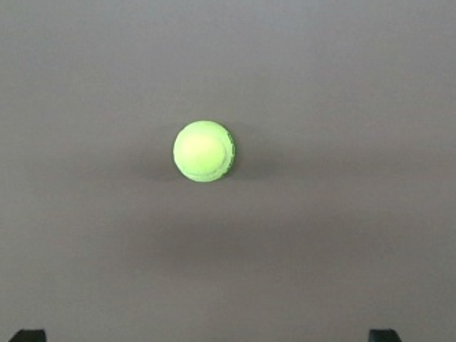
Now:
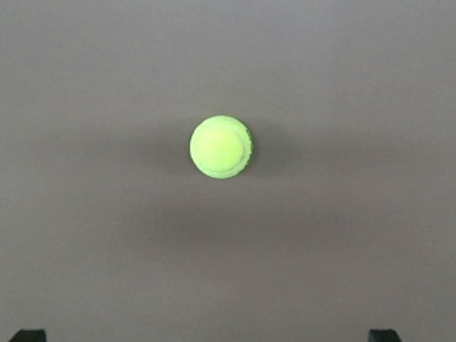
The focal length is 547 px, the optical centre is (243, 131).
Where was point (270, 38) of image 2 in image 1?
[248, 43]
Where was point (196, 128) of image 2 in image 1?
[178, 134]
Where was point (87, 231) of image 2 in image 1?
[78, 239]
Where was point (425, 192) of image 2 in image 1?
[408, 188]
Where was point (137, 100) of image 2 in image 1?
[121, 109]
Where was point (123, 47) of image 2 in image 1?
[105, 57]
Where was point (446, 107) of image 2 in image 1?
[424, 103]
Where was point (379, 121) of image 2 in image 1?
[359, 120]
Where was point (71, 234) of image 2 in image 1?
[62, 243]
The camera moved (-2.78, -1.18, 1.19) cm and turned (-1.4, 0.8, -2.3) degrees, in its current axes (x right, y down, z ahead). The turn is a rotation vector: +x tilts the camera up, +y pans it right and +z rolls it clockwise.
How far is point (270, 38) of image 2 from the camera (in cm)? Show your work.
Same point in image 1: (248, 43)
Lens distortion: small
With the camera's turn undone = (248, 43) rotated by (1.4, -0.8, 2.3) degrees = (244, 29)
Disparity in x = 244 - 270 = -26 px
Pixels from centre = 244 - 243 = 1 px
Depth = (focal length * move right - pixels from centre * move ahead) / disparity = (547 * (-2.78) - 1 * 1.19) / (-26) = (-1520.66 - 1.19) / (-26) = -1521.85 / (-26) = 58.5 cm
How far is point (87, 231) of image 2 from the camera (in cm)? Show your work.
Same point in image 1: (78, 239)
Lens distortion: small
With the camera's turn undone = (78, 239) rotated by (1.4, -0.8, 2.3) degrees = (66, 219)
Disparity in x = 66 - 87 = -21 px
Pixels from centre = 66 - 243 = -177 px
Depth = (focal length * move right - pixels from centre * move ahead) / disparity = (547 * (-2.78) - (-177) * 1.19) / (-21) = (-1520.66 - (-210.63)) / (-21) = -1310.03 / (-21) = 62.4 cm
